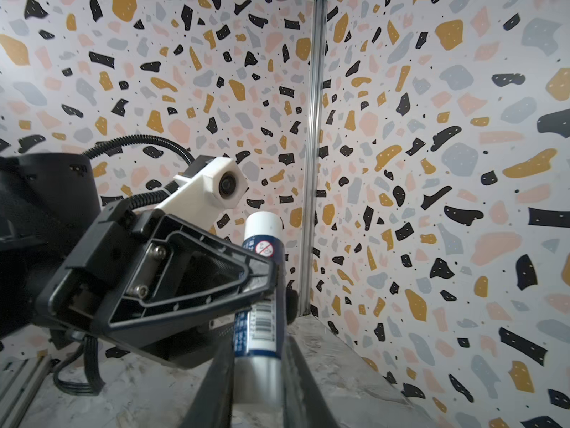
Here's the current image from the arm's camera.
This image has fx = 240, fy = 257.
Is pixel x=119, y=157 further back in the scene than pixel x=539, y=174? yes
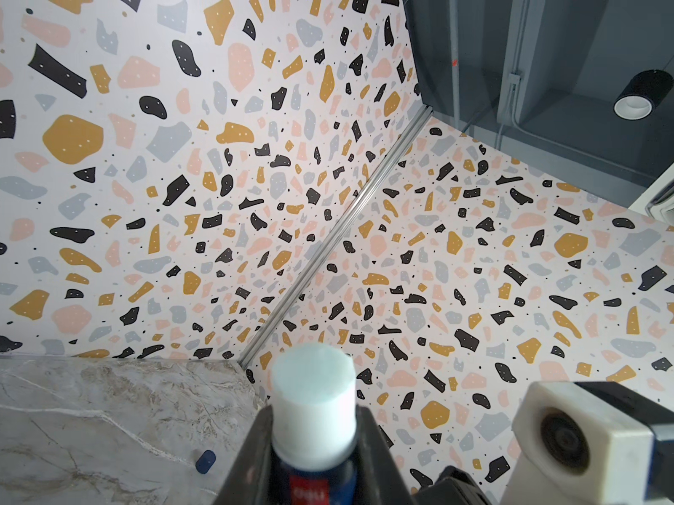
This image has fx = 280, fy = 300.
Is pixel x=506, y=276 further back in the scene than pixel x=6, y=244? yes
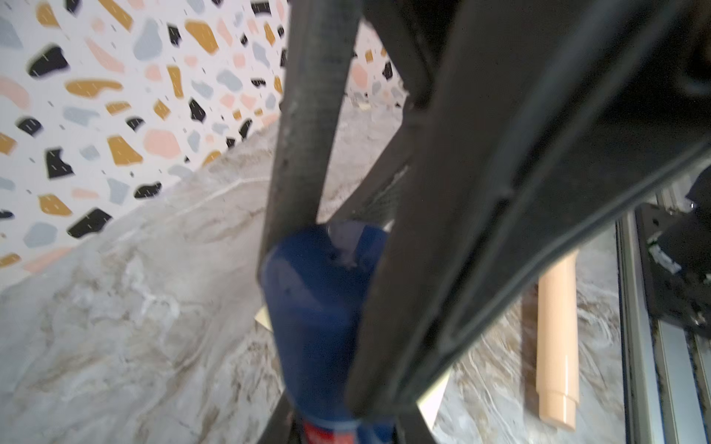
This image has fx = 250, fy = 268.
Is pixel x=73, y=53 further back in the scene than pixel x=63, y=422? yes
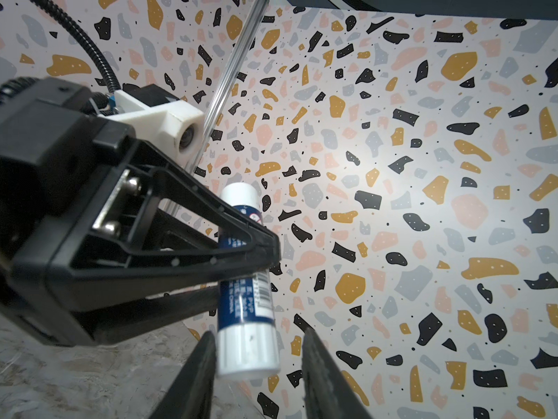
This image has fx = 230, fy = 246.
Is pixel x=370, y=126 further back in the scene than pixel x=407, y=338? yes
